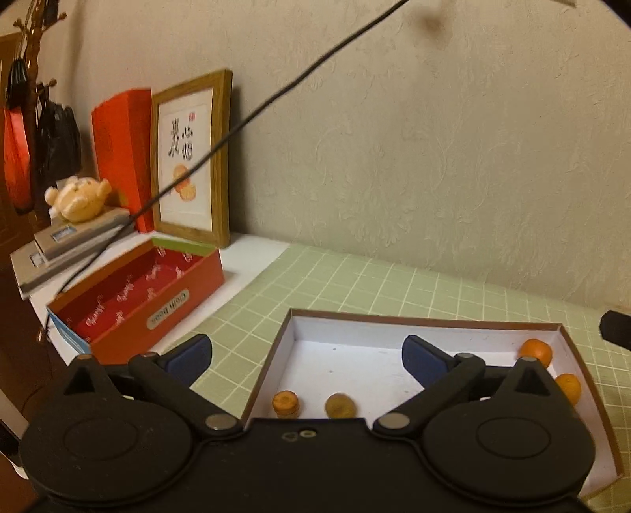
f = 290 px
Depth estimate for point <280, 319>, please. (Unit: mm) Digits only.
366
How far are point <323, 74> and point <280, 319> from each other, in mm? Digits only.
385
How far apart are point <434, 446> and point <491, 176> in real space, point to point, in mm? Digits only.
430
